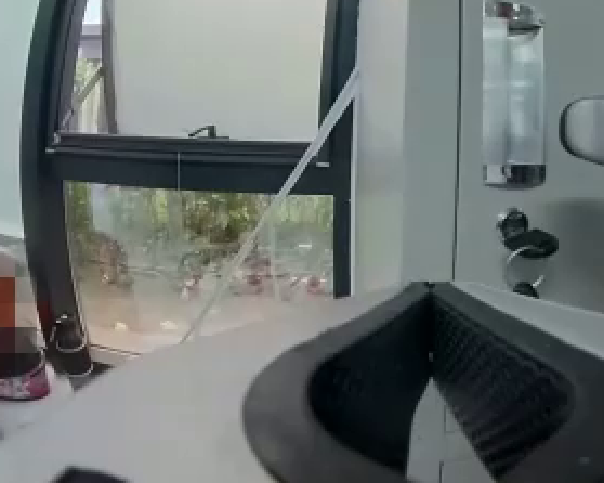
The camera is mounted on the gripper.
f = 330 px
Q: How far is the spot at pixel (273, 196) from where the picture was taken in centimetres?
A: Seen from the camera, the spot at pixel (273, 196) lies at a depth of 89.7 centimetres.
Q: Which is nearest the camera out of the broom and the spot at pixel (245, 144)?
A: I don't see any broom in this image.
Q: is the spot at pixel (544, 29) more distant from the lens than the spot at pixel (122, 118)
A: Nope
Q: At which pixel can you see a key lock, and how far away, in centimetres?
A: (527, 235), 14.6 centimetres
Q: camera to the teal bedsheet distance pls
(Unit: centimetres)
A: There isn't a teal bedsheet in this view.
